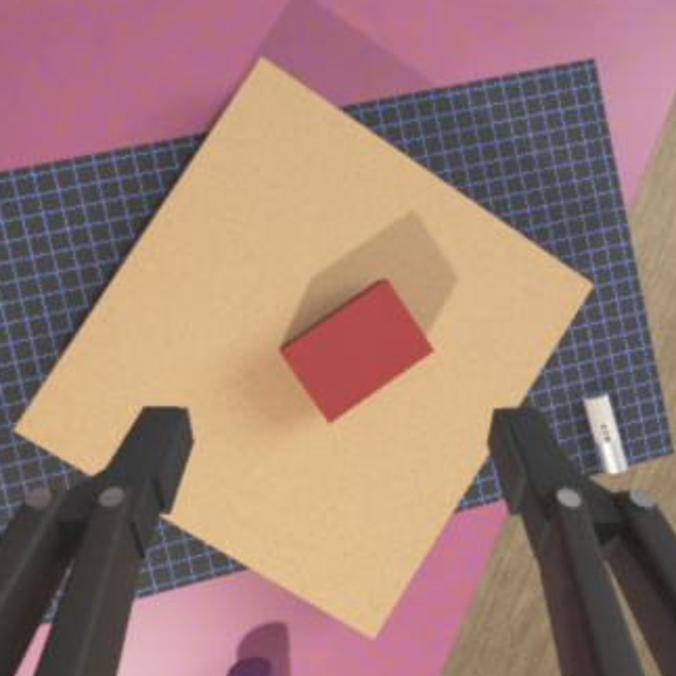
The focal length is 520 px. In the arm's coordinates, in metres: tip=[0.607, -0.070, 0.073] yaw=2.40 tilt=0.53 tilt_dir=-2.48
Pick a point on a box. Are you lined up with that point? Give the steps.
Box: pixel (262, 279)
Spot straight below the gripper: (317, 365)
Offset right in the image ≈ -0.029 m
Offset up in the image ≈ 0.043 m
Image right, in the arm's axes = (cos(yaw), sin(yaw)) = (cos(2.40), sin(2.40)) = (-0.737, 0.675)
Image up, in the arm's axes = (-sin(yaw), cos(yaw)) = (-0.675, -0.737)
Move = offset right × image right + offset up × image up = -0.029 × (-0.737, 0.675) + 0.043 × (-0.675, -0.737) = (-0.008, -0.051) m
New position = tip + move = (0.607, -0.070) + (-0.008, -0.051) = (0.599, -0.121) m
Distance to move = √((-0.008)² + (-0.051)²) = 0.052 m
Lined up (within 0.02 m)? 0.052 ≥ 0.02, so no
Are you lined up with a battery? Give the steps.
Battery: pixel (605, 432)
Spot straight below the gripper: (317, 365)
Offset right in the image ≈ 0.184 m
Offset up in the image ≈ -0.051 m
Image right, in the arm's axes = (cos(yaw), sin(yaw)) = (cos(2.40), sin(2.40)) = (-0.737, 0.675)
Image up, in the arm's axes = (-sin(yaw), cos(yaw)) = (-0.675, -0.737)
Move = offset right × image right + offset up × image up = 0.184 × (-0.737, 0.675) + (-0.051) × (-0.675, -0.737) = (-0.101, 0.162) m
New position = tip + move = (0.607, -0.070) + (-0.101, 0.162) = (0.506, 0.092) m
Distance to move = √((-0.101)² + 0.162²) = 0.191 m
Lined up (within 0.02 m)? 0.191 ≥ 0.02, so no
